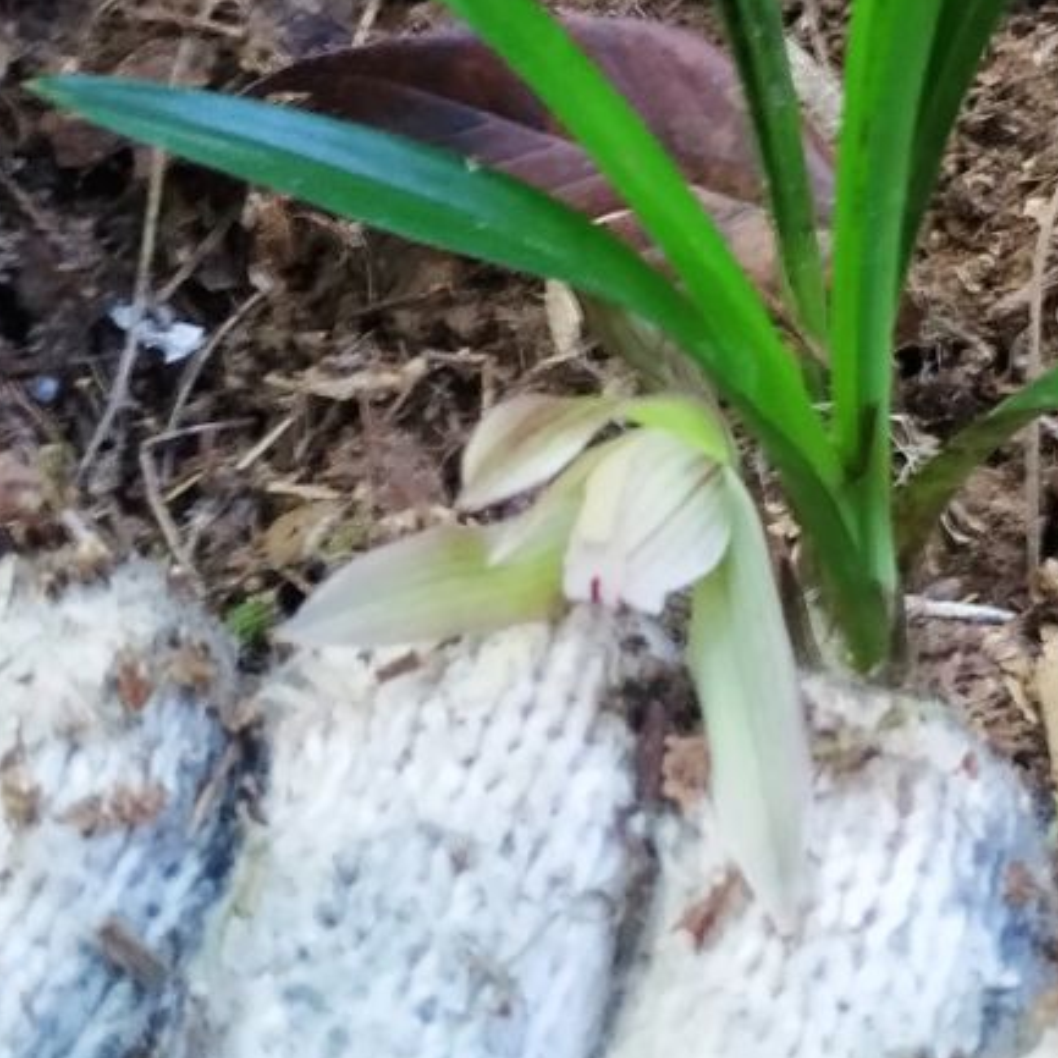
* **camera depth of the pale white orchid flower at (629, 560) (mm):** 169
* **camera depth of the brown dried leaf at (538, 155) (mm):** 198
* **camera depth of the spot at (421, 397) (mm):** 205
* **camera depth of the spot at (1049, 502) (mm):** 202
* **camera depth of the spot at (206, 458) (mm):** 206
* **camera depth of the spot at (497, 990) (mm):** 177
